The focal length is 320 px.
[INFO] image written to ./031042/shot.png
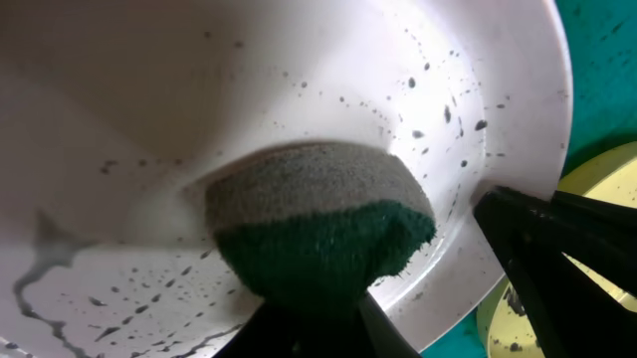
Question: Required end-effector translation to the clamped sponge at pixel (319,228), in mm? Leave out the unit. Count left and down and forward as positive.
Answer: [-1, -31, -12]

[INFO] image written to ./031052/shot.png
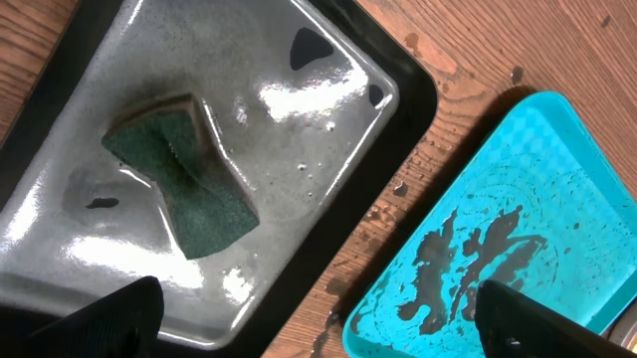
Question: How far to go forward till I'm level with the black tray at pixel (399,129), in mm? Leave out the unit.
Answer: 150

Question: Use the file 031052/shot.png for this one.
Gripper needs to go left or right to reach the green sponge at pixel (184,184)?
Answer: left

